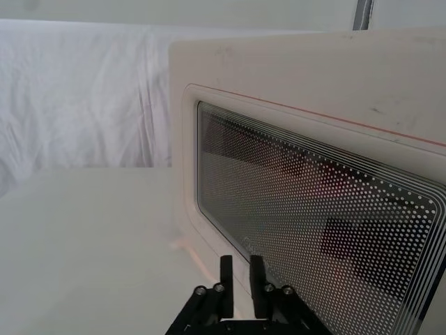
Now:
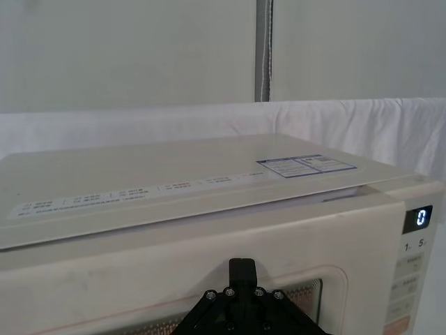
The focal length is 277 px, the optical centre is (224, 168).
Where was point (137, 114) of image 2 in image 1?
[262, 33]
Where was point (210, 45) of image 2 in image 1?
out of view
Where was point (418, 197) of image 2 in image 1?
out of view
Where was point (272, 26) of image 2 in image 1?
out of view
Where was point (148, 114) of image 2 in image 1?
[271, 33]
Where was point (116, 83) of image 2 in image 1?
[237, 18]
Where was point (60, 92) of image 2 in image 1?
[196, 23]
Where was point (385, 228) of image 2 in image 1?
out of view
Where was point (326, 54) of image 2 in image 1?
out of view
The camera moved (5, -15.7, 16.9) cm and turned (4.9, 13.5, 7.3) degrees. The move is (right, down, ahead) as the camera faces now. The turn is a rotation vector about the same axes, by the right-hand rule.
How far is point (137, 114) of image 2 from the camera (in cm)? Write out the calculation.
Same point in image 1: (262, 33)
Lens distortion: small
Without the rotation = (262, 33) rotated by (-4.9, -13.5, -7.3) degrees = (181, 61)
Disparity in y = 61 - 114 = -53 px
Pixels from centre = 61 - 168 = -107 px
Depth = (focal length * move down - pixels from centre * move ahead) / disparity = (277 * (-15.7) - (-107) * 16.9) / (-53) = (-4348.9 - (-1808.3)) / (-53) = -2540.6 / (-53) = 47.9 cm
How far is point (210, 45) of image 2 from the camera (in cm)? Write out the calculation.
Same point in image 1: out of view, so can't triangulate
Depth by eye ≈ 70.8 cm
